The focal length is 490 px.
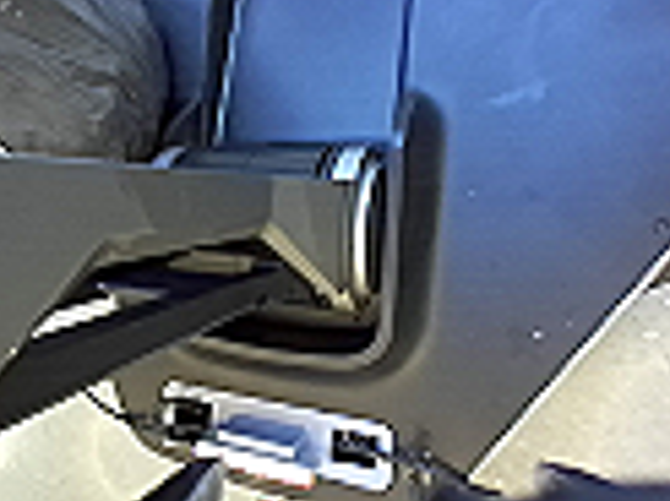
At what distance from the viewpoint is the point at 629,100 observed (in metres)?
0.346

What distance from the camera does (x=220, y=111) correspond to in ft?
1.546

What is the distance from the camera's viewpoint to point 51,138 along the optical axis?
1.135 ft

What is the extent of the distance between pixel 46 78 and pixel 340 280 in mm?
238

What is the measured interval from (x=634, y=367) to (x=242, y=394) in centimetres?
47.3

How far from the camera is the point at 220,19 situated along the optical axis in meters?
0.479

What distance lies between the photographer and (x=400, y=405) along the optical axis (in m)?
0.378

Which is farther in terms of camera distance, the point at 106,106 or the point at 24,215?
the point at 106,106

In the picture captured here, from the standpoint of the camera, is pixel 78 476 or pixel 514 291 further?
pixel 78 476

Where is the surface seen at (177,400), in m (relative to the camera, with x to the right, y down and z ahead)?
(-0.157, 0.149, 0.482)

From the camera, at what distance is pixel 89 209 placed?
0.494 ft

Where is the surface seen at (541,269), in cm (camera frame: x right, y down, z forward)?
(14.5, 1.3, 35.3)

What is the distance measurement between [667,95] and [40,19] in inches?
16.22

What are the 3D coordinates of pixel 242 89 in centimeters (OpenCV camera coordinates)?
(-9.1, -15.8, 47.8)

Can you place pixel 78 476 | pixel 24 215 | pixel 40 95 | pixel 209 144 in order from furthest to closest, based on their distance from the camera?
pixel 78 476 > pixel 209 144 > pixel 40 95 > pixel 24 215

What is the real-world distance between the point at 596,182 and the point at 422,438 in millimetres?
227

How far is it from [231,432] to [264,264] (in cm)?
21.3

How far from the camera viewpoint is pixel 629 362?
0.606 meters

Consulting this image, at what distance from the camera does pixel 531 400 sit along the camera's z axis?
374 mm

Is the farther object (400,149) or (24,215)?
(400,149)

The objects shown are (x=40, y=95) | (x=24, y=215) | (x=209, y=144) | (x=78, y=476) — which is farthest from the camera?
(x=78, y=476)

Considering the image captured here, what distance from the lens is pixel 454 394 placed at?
36.3cm

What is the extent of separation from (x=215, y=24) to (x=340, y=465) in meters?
0.425
